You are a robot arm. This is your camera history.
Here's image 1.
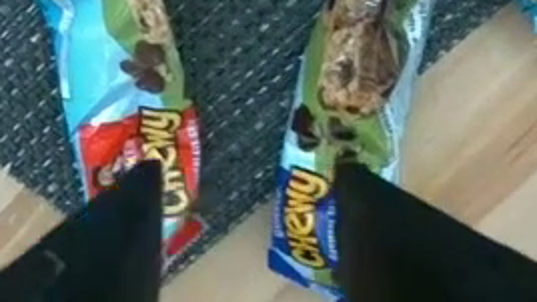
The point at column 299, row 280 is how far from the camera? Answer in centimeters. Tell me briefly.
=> It's 21 cm away.
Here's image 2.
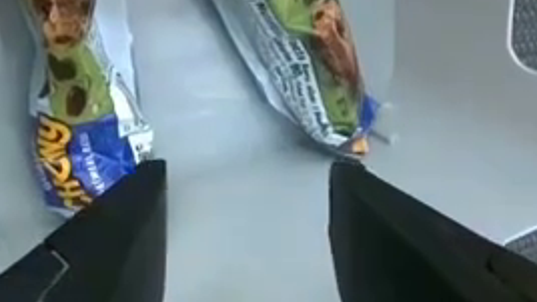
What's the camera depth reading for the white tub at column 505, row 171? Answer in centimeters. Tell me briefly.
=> 22 cm or so.
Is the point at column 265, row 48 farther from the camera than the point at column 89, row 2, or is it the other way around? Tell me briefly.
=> I'd go with the point at column 265, row 48.
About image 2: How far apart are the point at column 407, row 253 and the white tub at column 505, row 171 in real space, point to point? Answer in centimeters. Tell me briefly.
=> Roughly 15 cm in a straight line.
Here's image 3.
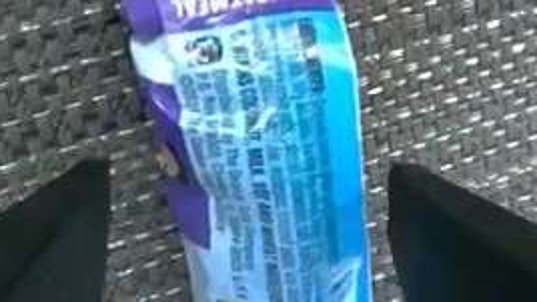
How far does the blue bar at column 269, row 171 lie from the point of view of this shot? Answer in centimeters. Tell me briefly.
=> Roughly 9 cm from the viewpoint.
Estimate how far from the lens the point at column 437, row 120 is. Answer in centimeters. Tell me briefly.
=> Close to 12 cm.
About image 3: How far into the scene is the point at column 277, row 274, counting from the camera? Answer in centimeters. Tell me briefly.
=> Looks like 10 cm.
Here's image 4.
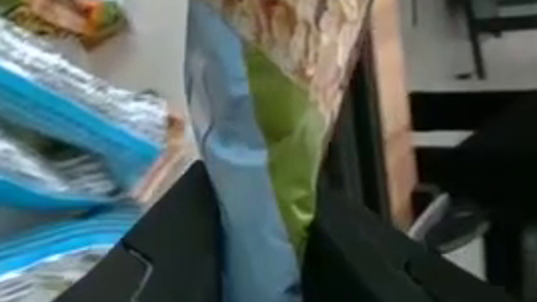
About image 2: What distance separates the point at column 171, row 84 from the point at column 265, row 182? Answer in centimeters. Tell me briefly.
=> ~5 cm
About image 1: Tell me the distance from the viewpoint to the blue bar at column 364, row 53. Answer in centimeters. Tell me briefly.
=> 17 cm.
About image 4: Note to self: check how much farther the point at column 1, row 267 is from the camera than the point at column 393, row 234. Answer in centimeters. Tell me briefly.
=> 10 cm more distance.
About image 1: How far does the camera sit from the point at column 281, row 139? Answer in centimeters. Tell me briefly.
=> 20 cm, roughly.
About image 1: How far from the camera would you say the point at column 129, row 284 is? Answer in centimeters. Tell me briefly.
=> About 8 cm from the camera.
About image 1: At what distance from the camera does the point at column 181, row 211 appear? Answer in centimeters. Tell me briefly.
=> About 18 cm.
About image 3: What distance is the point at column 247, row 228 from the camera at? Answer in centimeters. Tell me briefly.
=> The camera is 10 cm from the point at column 247, row 228.
